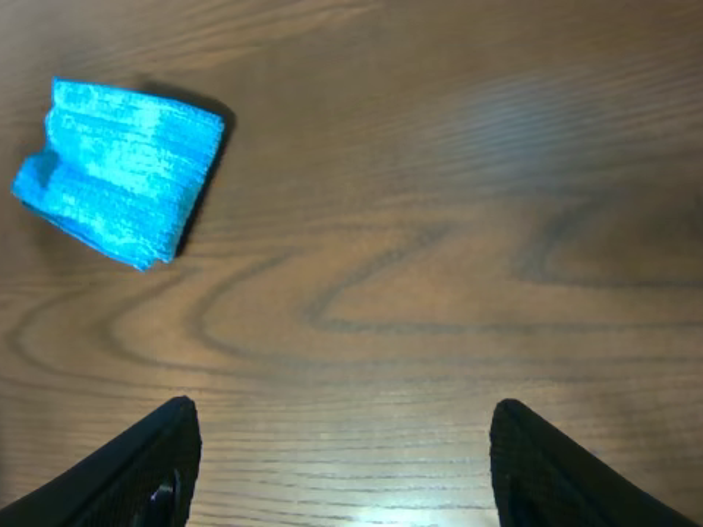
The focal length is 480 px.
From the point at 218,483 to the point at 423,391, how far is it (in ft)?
0.50

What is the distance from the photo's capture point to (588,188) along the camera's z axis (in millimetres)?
269

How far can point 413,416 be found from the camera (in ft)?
0.91

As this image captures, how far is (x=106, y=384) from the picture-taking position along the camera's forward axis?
14.51 inches

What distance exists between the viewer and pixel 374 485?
0.28m

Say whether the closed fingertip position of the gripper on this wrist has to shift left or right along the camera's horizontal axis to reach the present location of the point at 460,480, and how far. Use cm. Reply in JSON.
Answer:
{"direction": "right", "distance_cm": 6.2}

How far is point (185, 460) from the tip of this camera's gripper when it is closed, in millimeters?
32

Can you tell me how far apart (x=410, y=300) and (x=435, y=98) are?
13.6cm

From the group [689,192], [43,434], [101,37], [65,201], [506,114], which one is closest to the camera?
[689,192]

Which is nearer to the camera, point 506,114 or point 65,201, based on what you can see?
point 506,114

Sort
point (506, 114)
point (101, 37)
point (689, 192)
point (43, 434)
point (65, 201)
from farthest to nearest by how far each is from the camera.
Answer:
point (101, 37), point (43, 434), point (65, 201), point (506, 114), point (689, 192)

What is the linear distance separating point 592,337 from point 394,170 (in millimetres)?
154

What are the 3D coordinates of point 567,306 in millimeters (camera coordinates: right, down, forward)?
(117, 23, 259)

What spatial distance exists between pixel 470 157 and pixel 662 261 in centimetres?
11.9

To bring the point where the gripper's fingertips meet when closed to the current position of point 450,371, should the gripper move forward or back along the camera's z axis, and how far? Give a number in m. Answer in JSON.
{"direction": "forward", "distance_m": 0.180}

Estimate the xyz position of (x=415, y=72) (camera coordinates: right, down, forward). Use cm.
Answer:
(4.4, -13.1, 32.7)

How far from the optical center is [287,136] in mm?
355

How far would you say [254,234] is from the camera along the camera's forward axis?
347 mm

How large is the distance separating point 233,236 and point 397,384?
16.3 cm

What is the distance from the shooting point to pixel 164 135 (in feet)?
1.16

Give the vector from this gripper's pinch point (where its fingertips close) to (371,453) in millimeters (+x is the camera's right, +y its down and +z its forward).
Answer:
(14, 77, 186)

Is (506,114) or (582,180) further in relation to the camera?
(506,114)

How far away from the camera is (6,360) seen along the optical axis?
41.8 centimetres

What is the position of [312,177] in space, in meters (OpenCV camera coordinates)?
(-0.028, -0.061, 0.339)

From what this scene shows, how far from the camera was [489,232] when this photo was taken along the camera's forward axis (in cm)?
28.4

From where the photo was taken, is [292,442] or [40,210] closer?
[292,442]

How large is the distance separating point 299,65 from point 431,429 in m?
0.28
